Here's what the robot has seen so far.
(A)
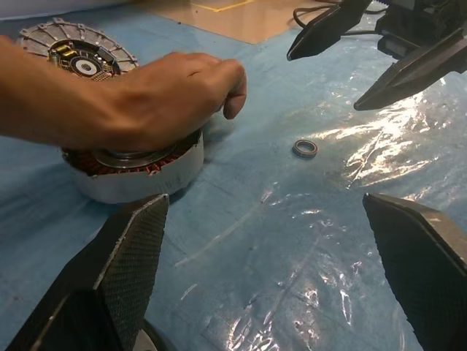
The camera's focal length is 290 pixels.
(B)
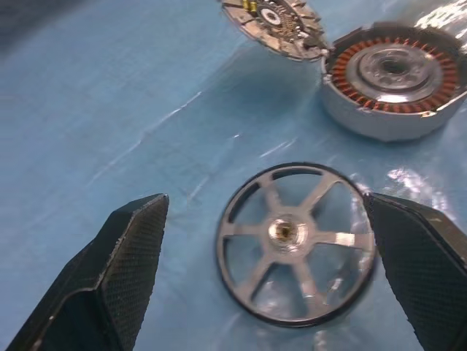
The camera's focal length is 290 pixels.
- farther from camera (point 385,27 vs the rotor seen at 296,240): point 385,27
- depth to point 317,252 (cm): 16.3
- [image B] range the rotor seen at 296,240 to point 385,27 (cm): 17.4
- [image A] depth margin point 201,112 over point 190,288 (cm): 3.1
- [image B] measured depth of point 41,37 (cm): 36.0
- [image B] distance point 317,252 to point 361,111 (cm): 8.9
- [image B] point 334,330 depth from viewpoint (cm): 14.1
